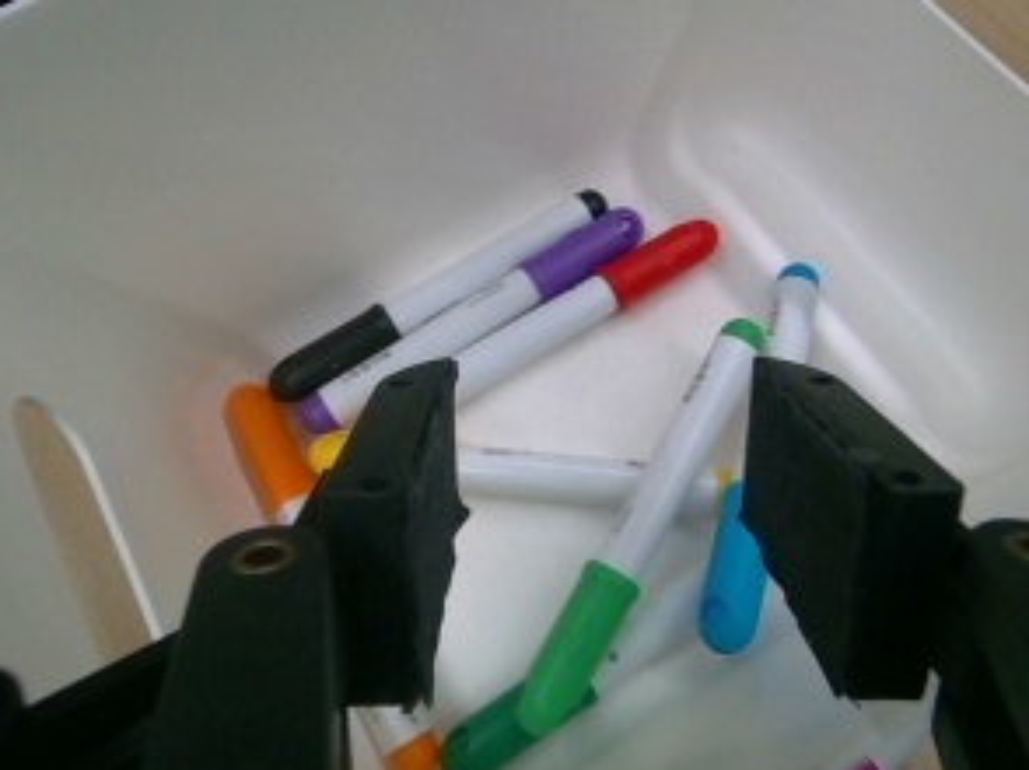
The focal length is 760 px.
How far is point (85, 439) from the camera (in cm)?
17.2
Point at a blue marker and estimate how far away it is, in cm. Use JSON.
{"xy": [733, 593], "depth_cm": 21.6}
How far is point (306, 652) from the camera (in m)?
0.057
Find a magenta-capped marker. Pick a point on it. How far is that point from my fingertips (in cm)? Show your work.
Where the fingertips would meet: pixel (598, 409), depth ≈ 11.2 cm
Magenta-capped marker: pixel (551, 271), depth ≈ 25.7 cm
Forward = object depth - fingertip depth = 25.7 - 11.2 = 14.5 cm
Right of the fingertips ≈ -0.4 cm
Down from the fingertips ≈ -3.8 cm
Distance = √(forward² + right² + down²) = √(14.5² + (-0.4)² + (-3.8)²) = 15.0 cm
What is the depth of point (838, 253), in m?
0.266
